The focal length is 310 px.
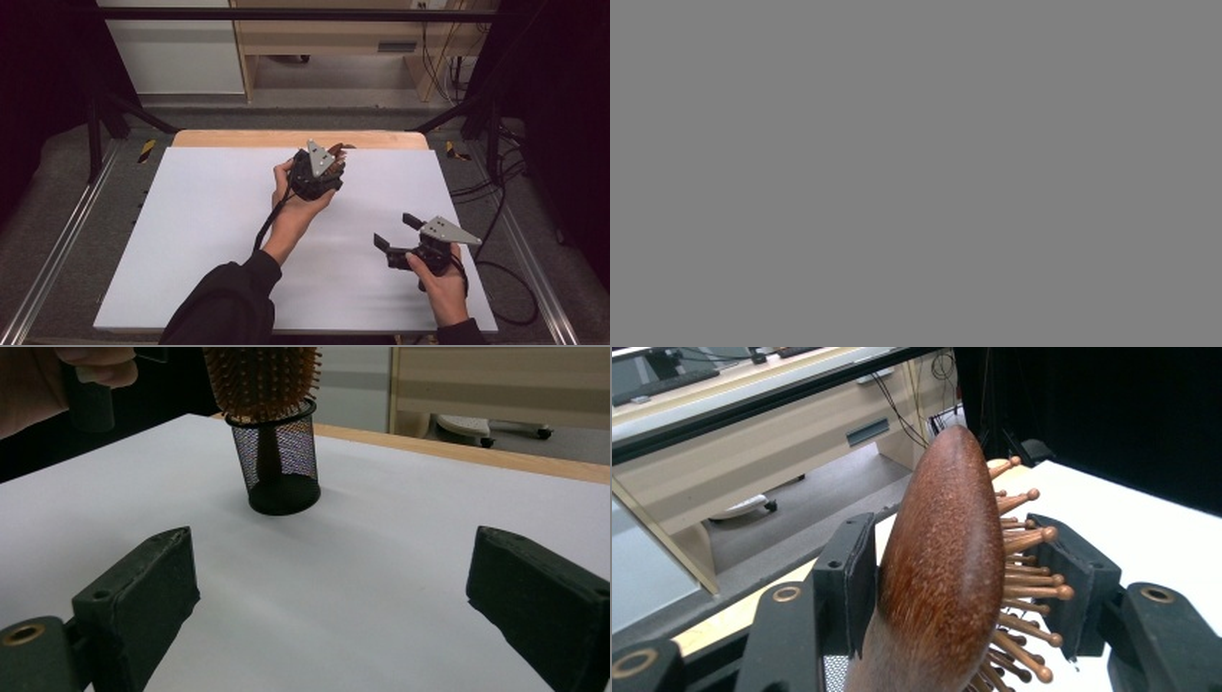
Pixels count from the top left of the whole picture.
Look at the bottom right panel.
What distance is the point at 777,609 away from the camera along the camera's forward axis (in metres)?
0.061

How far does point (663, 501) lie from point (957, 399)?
52.67 inches

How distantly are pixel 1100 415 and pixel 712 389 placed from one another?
4.497 feet

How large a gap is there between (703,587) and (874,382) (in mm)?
1120

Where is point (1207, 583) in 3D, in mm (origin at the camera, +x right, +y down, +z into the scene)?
(254, 56, 273)

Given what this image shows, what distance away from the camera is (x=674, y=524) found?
45.43 inches

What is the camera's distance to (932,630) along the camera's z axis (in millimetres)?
65

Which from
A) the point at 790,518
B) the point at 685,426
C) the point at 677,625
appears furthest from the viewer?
the point at 790,518

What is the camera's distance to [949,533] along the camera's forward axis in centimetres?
7.0

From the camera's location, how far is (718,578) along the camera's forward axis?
4.615 ft

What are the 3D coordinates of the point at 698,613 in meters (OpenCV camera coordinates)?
(-0.884, 0.381, 1.249)

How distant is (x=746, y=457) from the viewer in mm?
1186

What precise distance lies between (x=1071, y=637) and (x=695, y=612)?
155.5 centimetres

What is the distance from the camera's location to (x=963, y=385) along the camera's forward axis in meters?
1.253

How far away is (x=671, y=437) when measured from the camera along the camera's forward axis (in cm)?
77.6

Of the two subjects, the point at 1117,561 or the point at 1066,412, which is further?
the point at 1066,412

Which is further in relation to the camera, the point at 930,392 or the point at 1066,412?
the point at 930,392
